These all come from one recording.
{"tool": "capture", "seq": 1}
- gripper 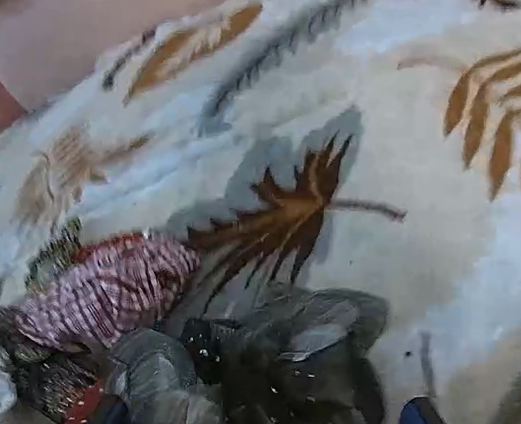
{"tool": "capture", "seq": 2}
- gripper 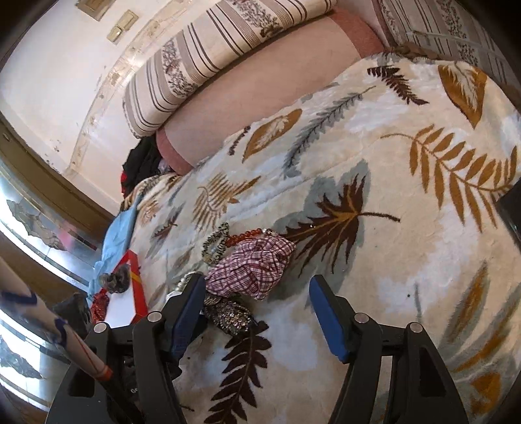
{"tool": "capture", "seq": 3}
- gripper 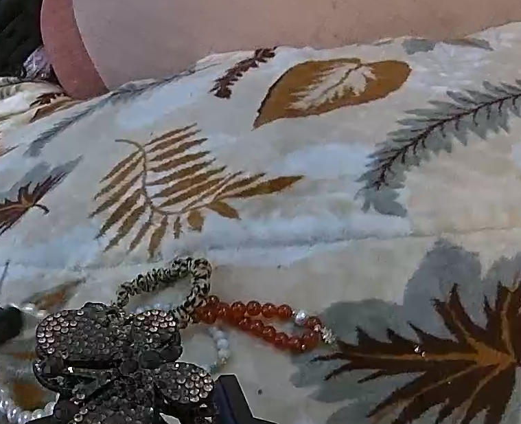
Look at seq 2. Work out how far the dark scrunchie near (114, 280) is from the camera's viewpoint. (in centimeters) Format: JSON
{"estimate_cm": 38.0}
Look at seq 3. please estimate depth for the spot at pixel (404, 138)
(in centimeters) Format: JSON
{"estimate_cm": 29.5}
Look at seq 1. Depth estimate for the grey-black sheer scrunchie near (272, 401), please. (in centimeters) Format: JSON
{"estimate_cm": 12.3}
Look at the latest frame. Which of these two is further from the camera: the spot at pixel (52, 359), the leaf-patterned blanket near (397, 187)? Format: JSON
{"estimate": "leaf-patterned blanket near (397, 187)"}
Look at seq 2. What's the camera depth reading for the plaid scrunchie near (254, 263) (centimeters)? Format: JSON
{"estimate_cm": 16.0}
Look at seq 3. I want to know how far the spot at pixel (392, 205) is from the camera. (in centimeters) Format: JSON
{"estimate_cm": 24.8}
